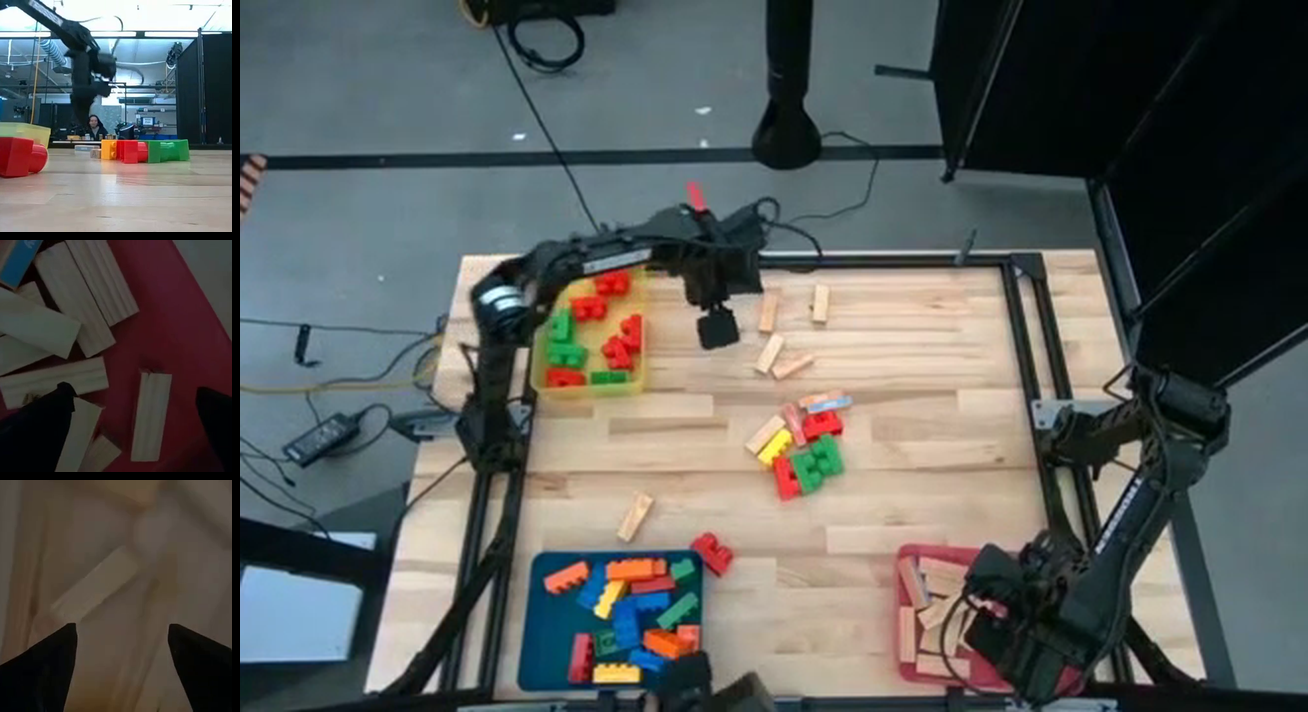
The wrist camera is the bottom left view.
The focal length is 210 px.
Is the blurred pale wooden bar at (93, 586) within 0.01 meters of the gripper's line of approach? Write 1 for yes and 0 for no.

0

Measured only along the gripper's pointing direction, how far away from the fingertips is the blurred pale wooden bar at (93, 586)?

Around 0.056 meters to go.

